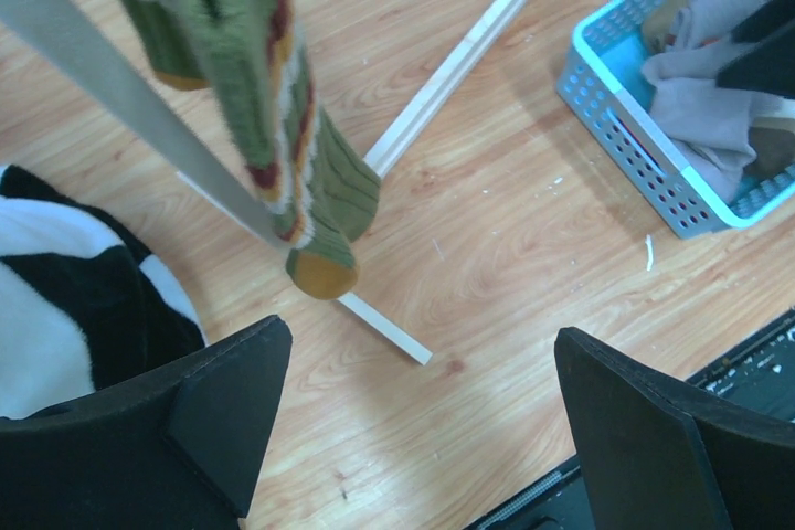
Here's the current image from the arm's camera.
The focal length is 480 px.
How far ahead, along the approach direction, is the basket at <627, 144> from the gripper fingers? Reply in plain English.

The approach depth from the fingertips to the basket at <627, 144> is about 27.2 cm.

For the basket at <627, 144>, what's the left/right correction for the gripper? Reply in plain English.

Measured sideways from the fingers, the position of the basket at <627, 144> is 17.8 cm to the right.

